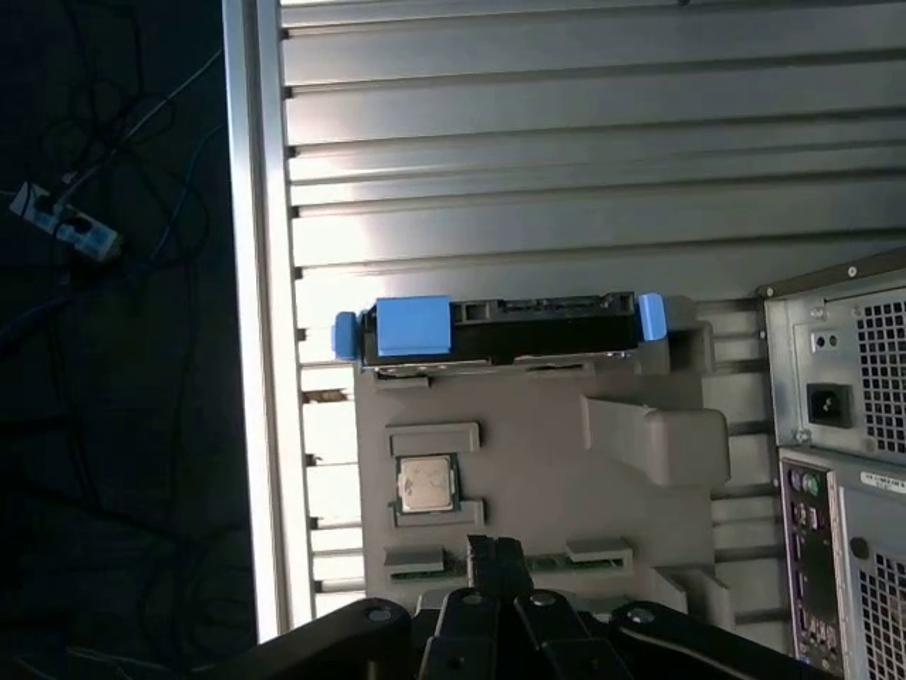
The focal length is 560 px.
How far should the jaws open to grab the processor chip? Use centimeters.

3.3

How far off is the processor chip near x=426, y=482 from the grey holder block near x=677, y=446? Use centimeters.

16.9

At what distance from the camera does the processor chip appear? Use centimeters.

33.9

